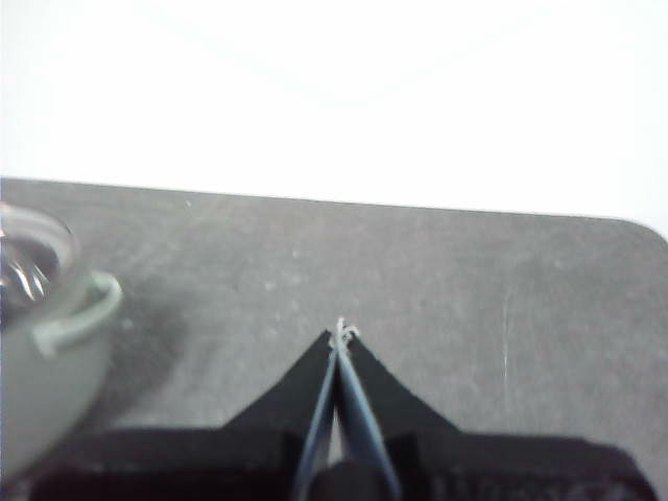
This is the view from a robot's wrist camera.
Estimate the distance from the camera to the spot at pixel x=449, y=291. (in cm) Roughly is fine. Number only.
58
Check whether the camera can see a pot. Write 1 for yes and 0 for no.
1
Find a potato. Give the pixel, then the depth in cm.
Not visible
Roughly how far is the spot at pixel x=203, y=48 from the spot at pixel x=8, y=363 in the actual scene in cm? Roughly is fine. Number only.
55
